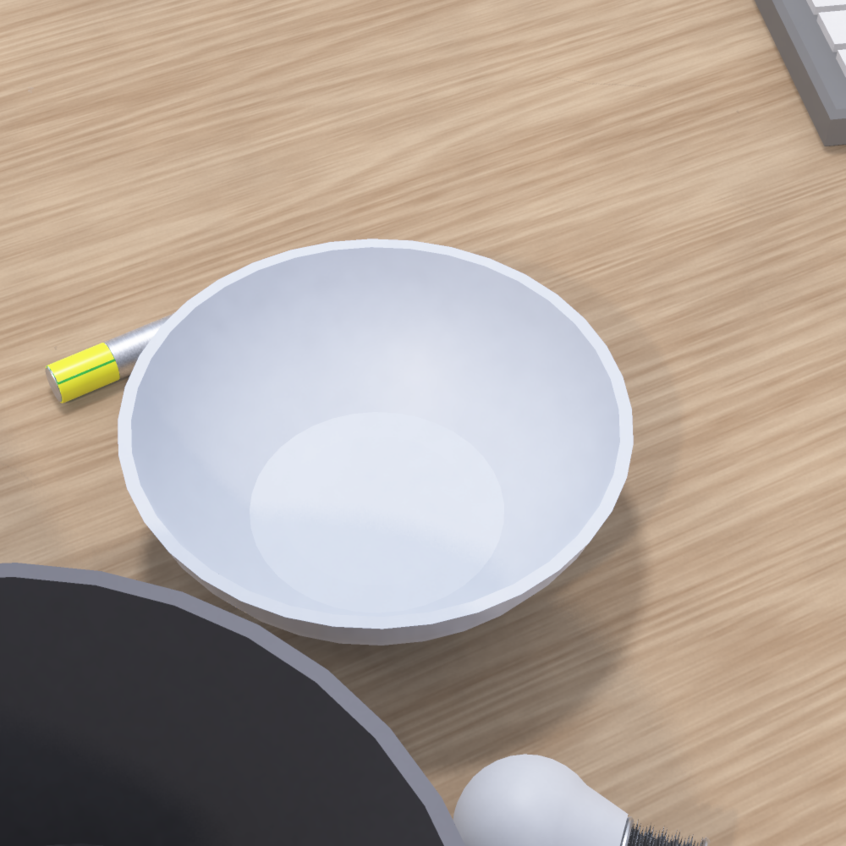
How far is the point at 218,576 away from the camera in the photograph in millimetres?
365

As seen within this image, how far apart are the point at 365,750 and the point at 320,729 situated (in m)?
0.013

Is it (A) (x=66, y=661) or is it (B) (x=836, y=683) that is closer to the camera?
(A) (x=66, y=661)

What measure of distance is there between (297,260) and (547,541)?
0.095 metres

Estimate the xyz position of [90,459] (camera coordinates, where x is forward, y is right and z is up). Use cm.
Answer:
(43.5, -8.4, -0.9)

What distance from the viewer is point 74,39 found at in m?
0.548

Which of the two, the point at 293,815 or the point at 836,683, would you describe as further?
the point at 836,683

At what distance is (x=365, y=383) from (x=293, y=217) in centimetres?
7.6

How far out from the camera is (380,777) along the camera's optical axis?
11.07 inches

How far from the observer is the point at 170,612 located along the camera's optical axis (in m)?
0.293

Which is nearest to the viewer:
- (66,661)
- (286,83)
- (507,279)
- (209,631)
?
(209,631)

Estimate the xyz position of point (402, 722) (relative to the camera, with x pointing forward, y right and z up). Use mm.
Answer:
(387, -5, -67)

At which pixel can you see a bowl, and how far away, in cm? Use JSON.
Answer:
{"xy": [375, 439], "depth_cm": 43.6}

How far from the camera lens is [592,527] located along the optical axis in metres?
0.375

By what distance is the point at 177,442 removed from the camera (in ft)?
1.352

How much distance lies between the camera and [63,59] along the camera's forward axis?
0.541 meters

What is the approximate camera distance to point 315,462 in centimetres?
43.0

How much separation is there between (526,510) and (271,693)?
0.134m
